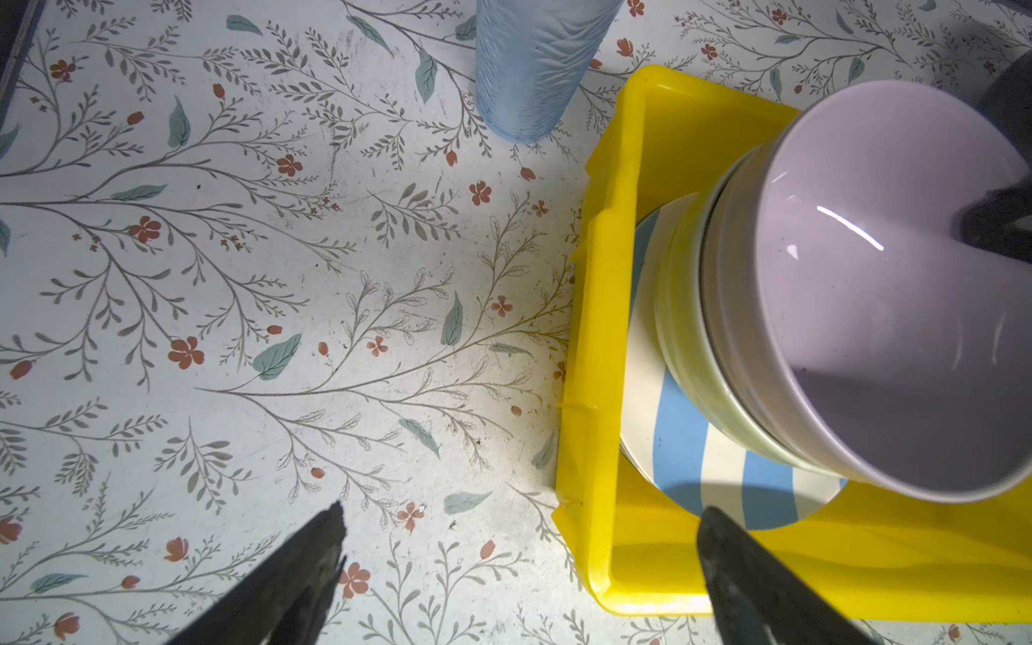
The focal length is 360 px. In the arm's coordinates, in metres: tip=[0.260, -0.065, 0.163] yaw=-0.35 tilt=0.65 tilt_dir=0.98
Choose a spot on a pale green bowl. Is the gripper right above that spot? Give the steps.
Pale green bowl: pixel (678, 335)
Where the gripper would land: (472, 443)
Error right in the picture ≈ 0.086 m
Error up in the picture ≈ 0.056 m
Picture right, in the arm's axes = (cos(yaw), sin(yaw)) = (cos(-0.35), sin(-0.35)) = (0.939, -0.343)
Picture up, in the arm's axes = (-sin(yaw), cos(yaw)) = (0.343, 0.939)
Move = error right * picture right + error up * picture up = 0.086 * (0.939, -0.343) + 0.056 * (0.343, 0.939) = (0.100, 0.023) m
Target = tip + move = (0.260, -0.065) + (0.100, 0.023) = (0.360, -0.042) m
Distance to move = sqrt(0.100^2 + 0.023^2) = 0.103 m
Lined up (within 0.02 m)? 0.103 >= 0.02, so no
